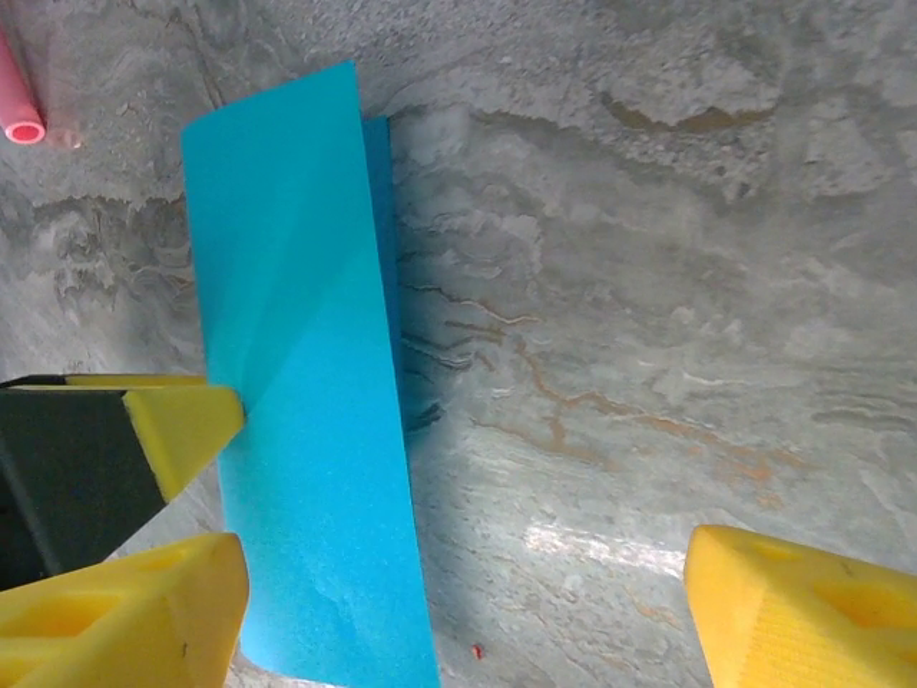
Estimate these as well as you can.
**Question:** What planar move lines the claw up with the paper at (294, 318), no forward motion? (in cm) A rough figure will do. Use signs: + is right and down.
**Answer:** (-5, +0)

**Question:** Along the approach direction, how far must the gripper still advance to reach the paper at (294, 318)? (in cm) A rough figure will do.
**Answer:** 10

